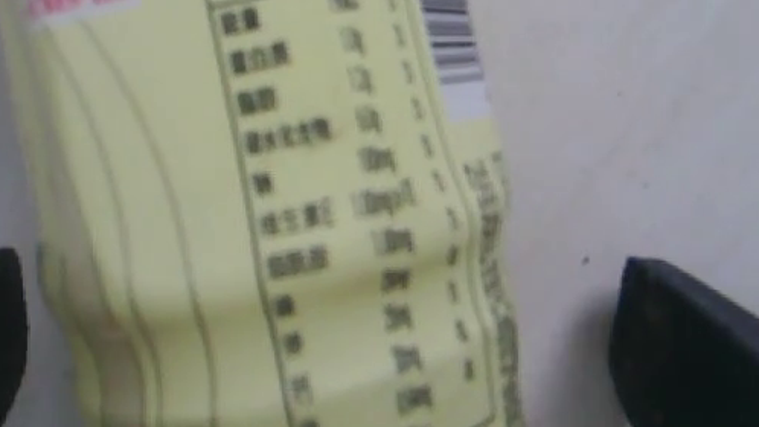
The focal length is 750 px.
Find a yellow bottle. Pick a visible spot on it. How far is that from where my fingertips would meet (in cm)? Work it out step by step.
Where the fingertips would meet: at (332, 309), depth ≈ 12.0 cm
Yellow bottle: at (247, 160), depth ≈ 7.2 cm
Forward = object depth − fingertip depth = 7.2 − 12.0 = -4.8 cm
Right of the fingertips ≈ -0.9 cm
Down from the fingertips ≈ -2.7 cm
Total distance = √(forward² + right² + down²) = √((-4.8)² + (-0.9)² + (-2.7)²) = 5.6 cm
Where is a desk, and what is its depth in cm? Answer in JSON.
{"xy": [630, 8], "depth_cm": 12.4}
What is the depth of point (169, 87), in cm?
7.3
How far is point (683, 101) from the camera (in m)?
0.123
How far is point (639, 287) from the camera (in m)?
0.112
